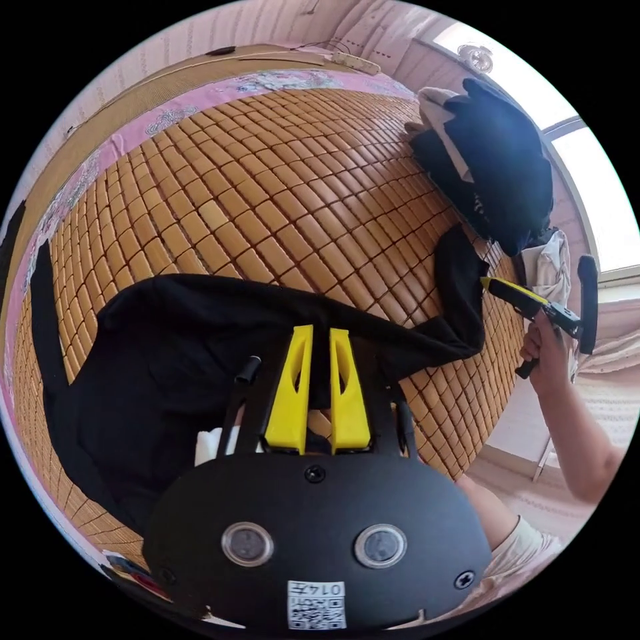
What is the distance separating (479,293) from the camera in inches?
10.76

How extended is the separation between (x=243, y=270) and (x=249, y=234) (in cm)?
4.3

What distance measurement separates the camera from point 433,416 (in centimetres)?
22.9

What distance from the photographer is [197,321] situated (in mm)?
155

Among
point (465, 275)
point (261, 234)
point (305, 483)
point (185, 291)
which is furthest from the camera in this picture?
point (465, 275)

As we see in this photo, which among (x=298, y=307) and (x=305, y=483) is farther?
(x=298, y=307)

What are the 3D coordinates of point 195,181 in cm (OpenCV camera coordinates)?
(-16.2, -18.6, 16.5)

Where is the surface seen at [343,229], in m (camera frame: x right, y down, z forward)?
(0.027, -0.118, 0.212)

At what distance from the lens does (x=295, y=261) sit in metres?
0.197

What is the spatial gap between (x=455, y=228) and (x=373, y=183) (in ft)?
0.582

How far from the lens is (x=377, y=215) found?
227mm

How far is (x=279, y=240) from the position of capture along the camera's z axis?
0.635 ft

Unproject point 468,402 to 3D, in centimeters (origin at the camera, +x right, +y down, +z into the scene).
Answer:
(25.9, 13.3, 25.6)

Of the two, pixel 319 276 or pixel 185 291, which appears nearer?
pixel 185 291

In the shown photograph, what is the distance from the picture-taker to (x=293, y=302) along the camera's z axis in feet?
0.594

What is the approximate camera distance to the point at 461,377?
24.9 cm

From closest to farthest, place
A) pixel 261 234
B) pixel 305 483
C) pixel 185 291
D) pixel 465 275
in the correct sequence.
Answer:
pixel 305 483, pixel 185 291, pixel 261 234, pixel 465 275

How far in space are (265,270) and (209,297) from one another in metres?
0.063

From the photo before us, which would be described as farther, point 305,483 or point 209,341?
point 209,341

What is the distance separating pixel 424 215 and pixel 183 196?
35.3cm

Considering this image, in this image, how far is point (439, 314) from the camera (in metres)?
0.245

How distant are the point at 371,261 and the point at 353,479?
0.223 metres

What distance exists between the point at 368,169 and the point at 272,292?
9.91 inches
